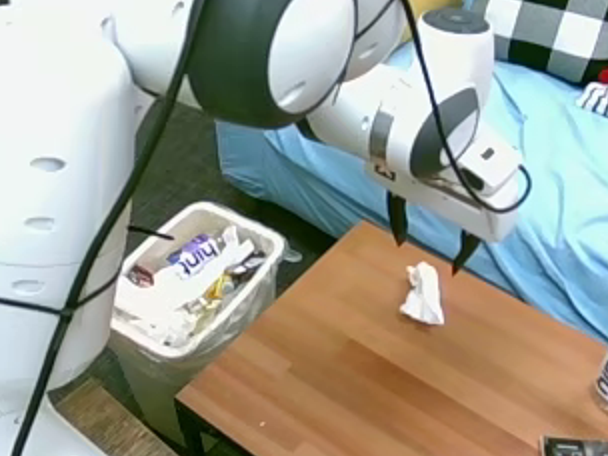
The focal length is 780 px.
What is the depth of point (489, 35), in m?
0.78
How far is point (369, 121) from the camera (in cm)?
76.4
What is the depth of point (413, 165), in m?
0.76
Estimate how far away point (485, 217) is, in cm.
89.6
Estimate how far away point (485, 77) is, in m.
0.80
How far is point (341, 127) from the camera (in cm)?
78.4
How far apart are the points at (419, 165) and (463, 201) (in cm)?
16.8
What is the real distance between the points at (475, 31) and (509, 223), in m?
0.23
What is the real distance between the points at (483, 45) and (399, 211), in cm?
28.4
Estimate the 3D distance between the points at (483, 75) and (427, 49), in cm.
7.0
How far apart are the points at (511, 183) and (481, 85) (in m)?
0.13
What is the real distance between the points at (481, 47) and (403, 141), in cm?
12.7
